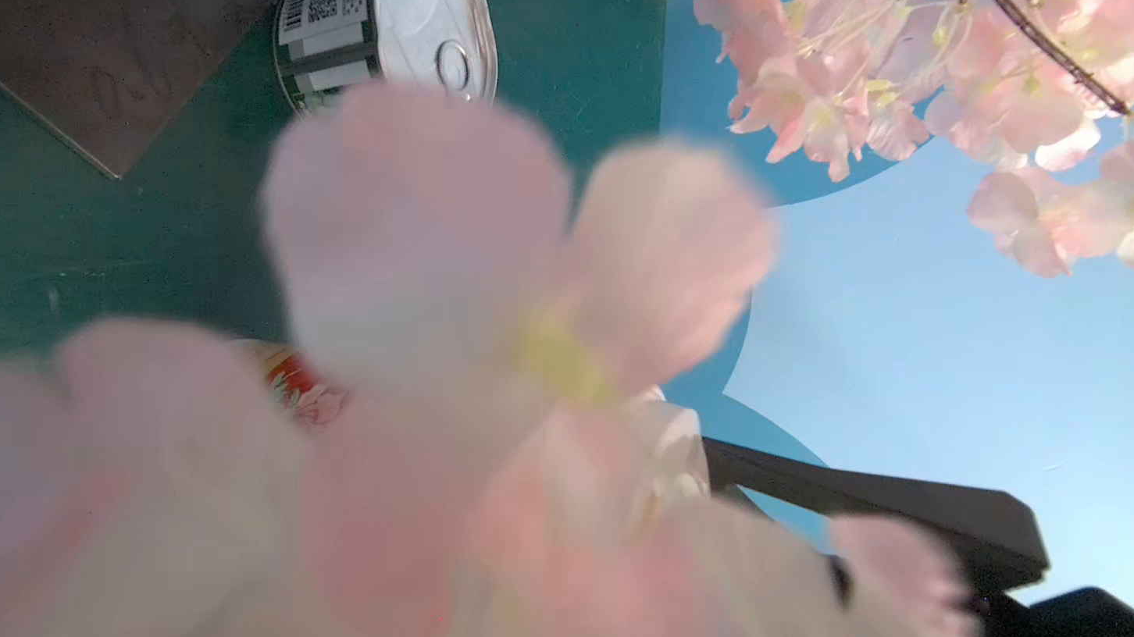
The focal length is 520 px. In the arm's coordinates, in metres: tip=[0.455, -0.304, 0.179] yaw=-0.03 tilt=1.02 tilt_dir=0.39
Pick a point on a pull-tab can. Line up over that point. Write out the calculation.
Pull-tab can: at (384, 15)
Spot straight below the gripper: (131, 398)
Gap right in the picture ≈ 0.058 m
Gap up in the picture ≈ 0.122 m
Picture right, in the arm's axes = (cos(yaw), sin(yaw)) = (cos(-0.03), sin(-0.03)) = (1.000, -0.030)
Picture up, in the arm's axes = (-sin(yaw), cos(yaw)) = (0.030, 1.000)
Move = gap right × picture right + gap up × picture up = 0.058 × (1.000, -0.030) + 0.122 × (0.030, 1.000) = (0.062, 0.120) m
Target = tip + move = (0.455, -0.304) + (0.062, 0.120) = (0.517, -0.184) m
Distance to move = √(0.062² + 0.120²) = 0.135 m
Lined up before moving (within 0.02 m)? 0.135 ≥ 0.02, so no
